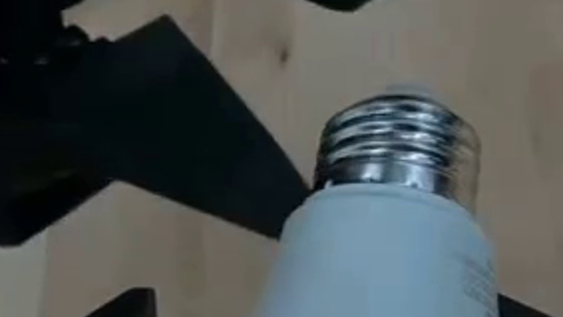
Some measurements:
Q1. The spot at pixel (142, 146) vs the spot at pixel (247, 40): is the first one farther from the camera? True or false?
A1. false

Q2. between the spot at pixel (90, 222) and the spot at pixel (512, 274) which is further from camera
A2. Probably the spot at pixel (90, 222).

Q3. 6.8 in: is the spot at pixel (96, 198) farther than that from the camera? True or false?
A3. true

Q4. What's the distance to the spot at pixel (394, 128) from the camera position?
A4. About 4.0 in.

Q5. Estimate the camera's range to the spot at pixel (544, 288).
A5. 7.9 in from the camera.

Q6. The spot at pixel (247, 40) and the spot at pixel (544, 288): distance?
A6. 6.8 in

